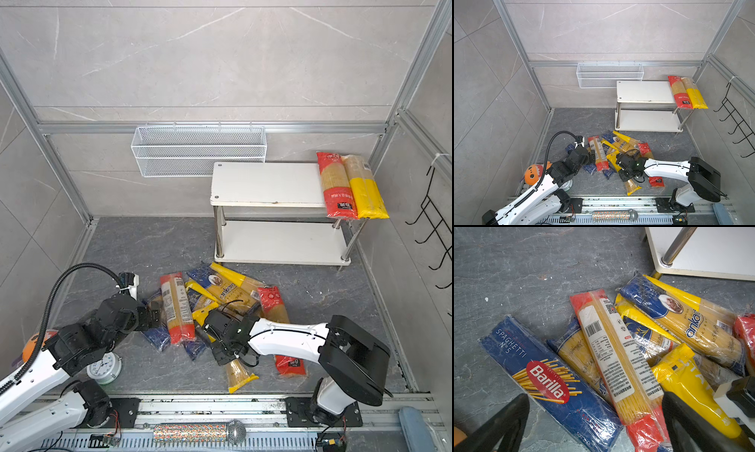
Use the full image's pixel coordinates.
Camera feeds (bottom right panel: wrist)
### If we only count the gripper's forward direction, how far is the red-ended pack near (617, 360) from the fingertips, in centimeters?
Estimated 10.8 centimeters.

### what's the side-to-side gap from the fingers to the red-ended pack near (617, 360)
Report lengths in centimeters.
3.5 centimeters to the right, approximately.

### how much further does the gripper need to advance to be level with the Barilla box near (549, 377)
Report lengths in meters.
Approx. 0.096 meters.

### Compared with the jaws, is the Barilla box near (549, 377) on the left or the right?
Going by the photo, left.

